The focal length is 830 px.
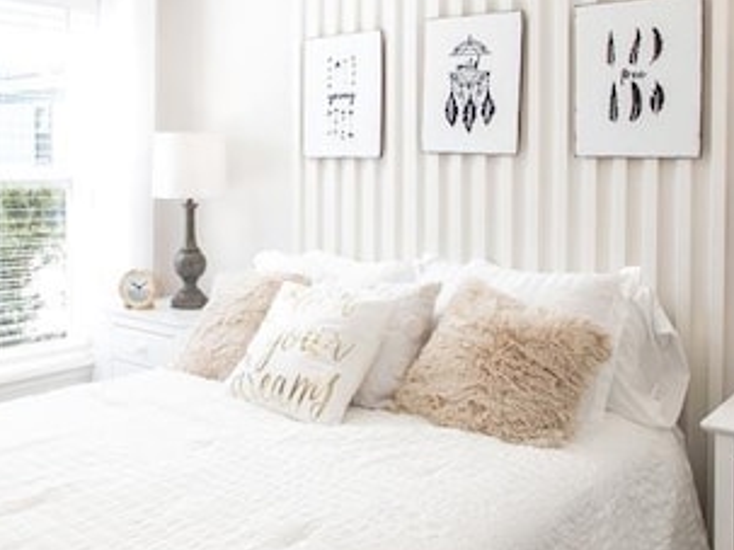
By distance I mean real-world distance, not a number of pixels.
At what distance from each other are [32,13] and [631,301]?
2564 mm

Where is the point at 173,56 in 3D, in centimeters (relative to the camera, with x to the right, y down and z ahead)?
(-93, -104, 378)

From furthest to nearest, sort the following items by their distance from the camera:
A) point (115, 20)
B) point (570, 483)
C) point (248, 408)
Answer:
1. point (115, 20)
2. point (248, 408)
3. point (570, 483)

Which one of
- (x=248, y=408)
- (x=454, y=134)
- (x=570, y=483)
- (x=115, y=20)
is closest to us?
(x=570, y=483)

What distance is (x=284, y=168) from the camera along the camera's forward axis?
344cm

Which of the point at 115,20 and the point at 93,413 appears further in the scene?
the point at 115,20

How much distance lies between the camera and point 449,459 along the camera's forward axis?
6.53 ft

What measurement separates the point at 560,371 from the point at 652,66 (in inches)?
38.5

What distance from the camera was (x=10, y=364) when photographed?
11.1 feet

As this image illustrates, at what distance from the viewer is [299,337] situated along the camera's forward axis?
2337 mm

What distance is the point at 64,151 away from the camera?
3.55 metres

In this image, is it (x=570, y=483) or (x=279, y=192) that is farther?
(x=279, y=192)

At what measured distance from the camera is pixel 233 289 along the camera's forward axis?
2.77m

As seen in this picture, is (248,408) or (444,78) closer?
(248,408)

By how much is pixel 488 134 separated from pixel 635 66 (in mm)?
515

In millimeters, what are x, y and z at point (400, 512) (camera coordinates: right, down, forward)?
(57, 457, 1698)

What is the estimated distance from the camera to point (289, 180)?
342 centimetres

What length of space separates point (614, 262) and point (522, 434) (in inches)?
31.1

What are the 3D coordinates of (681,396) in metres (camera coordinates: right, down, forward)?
(0.85, 0.32, 2.46)

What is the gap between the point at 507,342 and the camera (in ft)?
7.39

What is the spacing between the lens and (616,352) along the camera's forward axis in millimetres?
2399

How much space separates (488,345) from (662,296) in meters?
0.65

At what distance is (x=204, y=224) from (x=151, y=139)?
0.46m
